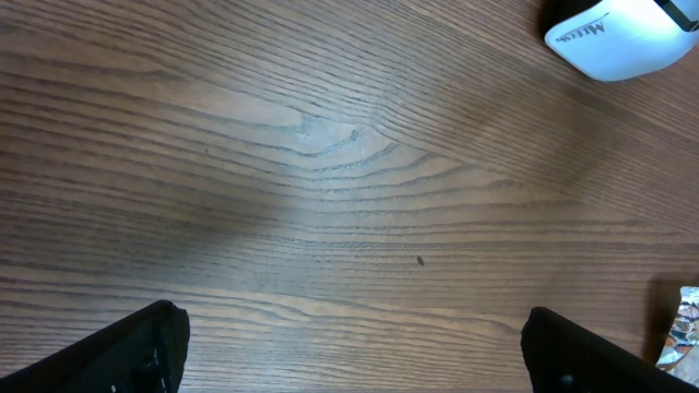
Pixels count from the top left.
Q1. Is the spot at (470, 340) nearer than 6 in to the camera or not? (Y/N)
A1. N

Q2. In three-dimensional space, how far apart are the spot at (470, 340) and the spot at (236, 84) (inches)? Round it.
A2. ~11 in

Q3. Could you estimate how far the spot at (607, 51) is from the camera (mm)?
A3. ~264 mm

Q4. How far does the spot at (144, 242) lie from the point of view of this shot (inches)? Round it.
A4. ~8 in

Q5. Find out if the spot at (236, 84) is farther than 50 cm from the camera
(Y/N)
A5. N

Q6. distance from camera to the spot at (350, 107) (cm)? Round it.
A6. ~24 cm

